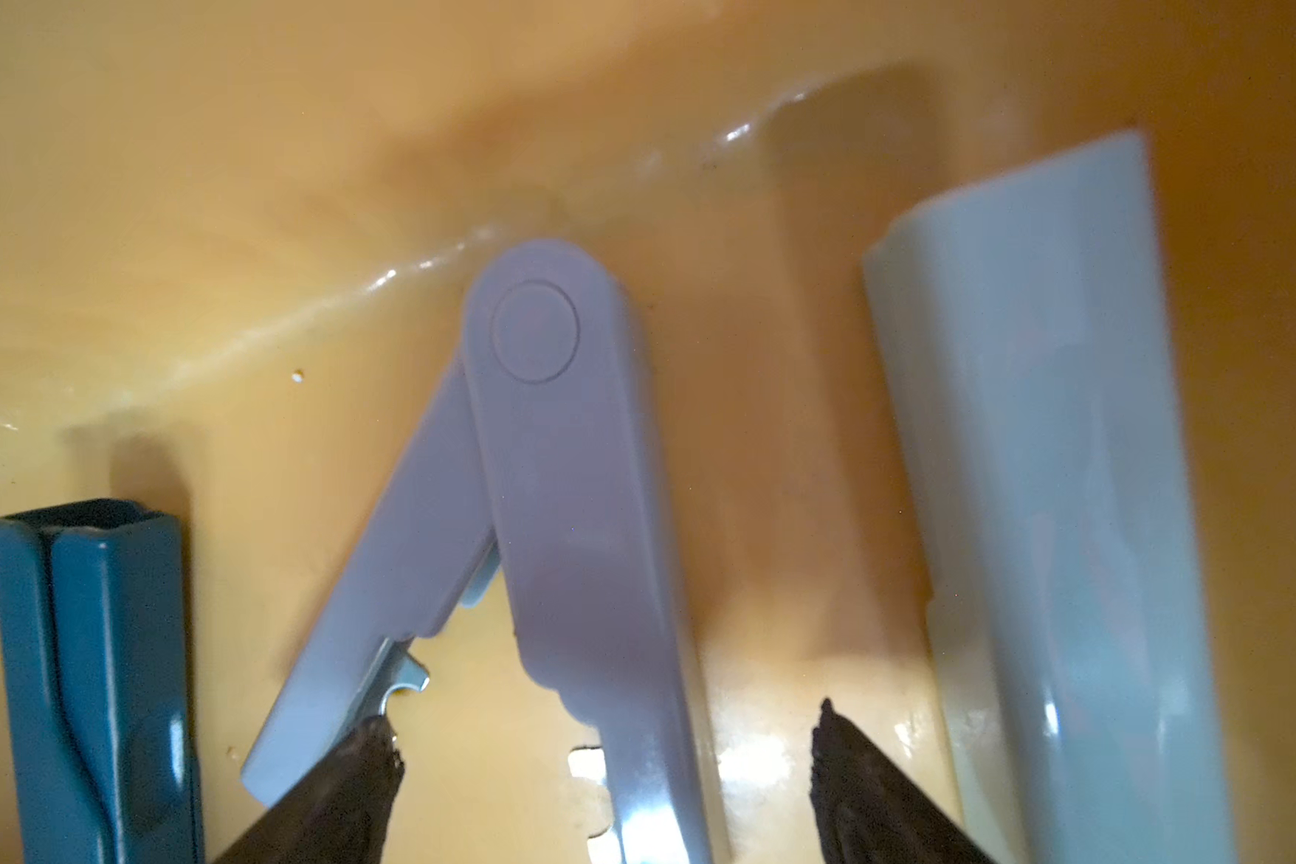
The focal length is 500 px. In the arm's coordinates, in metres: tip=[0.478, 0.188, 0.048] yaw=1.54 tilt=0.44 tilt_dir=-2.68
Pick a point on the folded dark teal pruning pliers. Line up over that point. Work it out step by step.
Folded dark teal pruning pliers: pixel (87, 689)
Where the gripper would land: (601, 738)
Gap right in the picture: about -0.133 m
Gap up in the picture: about -0.007 m, after correcting for the viewing angle (in raw pixels, the point is above the landing spot)
Picture right, in the arm's axes = (cos(yaw), sin(yaw)) = (cos(1.54), sin(1.54)) = (0.031, 1.000)
Picture up, in the arm's axes = (-sin(yaw), cos(yaw)) = (-1.000, 0.031)
Move = gap right * picture right + gap up * picture up = -0.133 * (0.031, 1.000) + (-0.007) * (-1.000, 0.031) = (0.003, -0.133) m
Target = tip + move = (0.478, 0.188) + (0.003, -0.133) = (0.481, 0.055) m
Length of the move = sqrt(0.003^2 + (-0.133)^2) = 0.133 m
Lined up before the move (within 0.02 m)? 0.133 >= 0.02, so no
